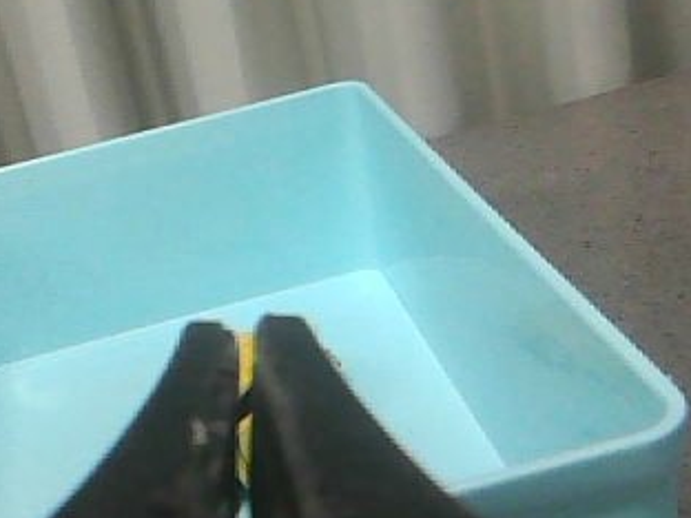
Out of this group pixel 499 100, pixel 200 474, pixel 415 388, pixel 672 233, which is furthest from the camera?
pixel 499 100

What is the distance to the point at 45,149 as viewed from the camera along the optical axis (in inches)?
28.83

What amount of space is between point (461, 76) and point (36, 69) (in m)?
0.29

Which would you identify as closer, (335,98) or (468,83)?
(335,98)

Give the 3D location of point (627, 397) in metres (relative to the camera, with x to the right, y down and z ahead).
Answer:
(0.069, 0.033, 0.284)

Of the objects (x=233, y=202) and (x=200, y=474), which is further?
(x=233, y=202)

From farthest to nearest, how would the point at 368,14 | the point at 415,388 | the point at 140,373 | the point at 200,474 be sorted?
the point at 368,14
the point at 140,373
the point at 415,388
the point at 200,474

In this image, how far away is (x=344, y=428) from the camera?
8.9 centimetres

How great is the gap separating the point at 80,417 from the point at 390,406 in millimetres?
141

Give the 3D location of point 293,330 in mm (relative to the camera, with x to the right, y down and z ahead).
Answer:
(-5, 7, 108)

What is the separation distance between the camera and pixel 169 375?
98 mm

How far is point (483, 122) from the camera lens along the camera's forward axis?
0.78 meters

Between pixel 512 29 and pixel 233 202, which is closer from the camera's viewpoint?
pixel 233 202

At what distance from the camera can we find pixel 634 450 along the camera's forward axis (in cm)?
25.1

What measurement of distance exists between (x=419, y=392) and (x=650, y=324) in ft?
0.35

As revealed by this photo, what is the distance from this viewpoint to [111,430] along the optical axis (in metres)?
0.48

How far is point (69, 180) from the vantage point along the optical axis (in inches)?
20.39

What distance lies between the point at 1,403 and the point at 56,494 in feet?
0.28

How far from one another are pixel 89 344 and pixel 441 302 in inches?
7.65

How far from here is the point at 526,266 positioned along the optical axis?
0.34 m

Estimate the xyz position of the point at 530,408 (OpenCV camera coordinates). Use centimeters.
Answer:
(5.9, 4.7, 36.7)

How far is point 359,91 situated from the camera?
52.1 centimetres

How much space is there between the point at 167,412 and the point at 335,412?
0.045ft
